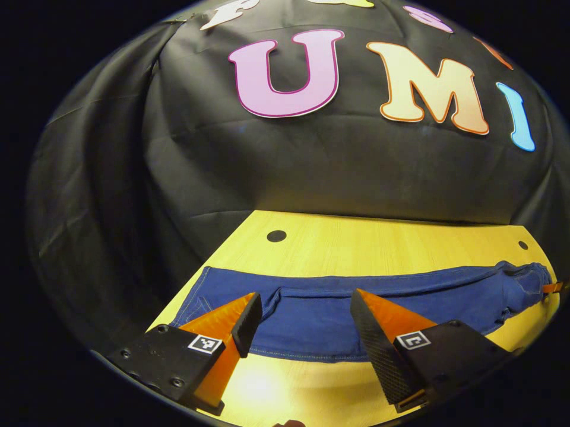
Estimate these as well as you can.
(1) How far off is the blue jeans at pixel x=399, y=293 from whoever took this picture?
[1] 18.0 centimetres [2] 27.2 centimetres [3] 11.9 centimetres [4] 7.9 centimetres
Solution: 2
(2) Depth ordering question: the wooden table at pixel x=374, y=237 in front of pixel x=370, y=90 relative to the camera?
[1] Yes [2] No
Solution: 2
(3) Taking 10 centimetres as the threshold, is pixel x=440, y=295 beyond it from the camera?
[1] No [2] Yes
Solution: 2
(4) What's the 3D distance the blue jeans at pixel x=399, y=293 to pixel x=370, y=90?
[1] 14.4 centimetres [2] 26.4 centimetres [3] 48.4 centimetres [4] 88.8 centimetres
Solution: 3
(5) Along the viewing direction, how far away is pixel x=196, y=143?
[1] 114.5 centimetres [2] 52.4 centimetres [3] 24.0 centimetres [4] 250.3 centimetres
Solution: 2
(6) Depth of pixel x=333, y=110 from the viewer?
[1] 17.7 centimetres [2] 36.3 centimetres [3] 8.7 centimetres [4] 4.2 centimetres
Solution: 2
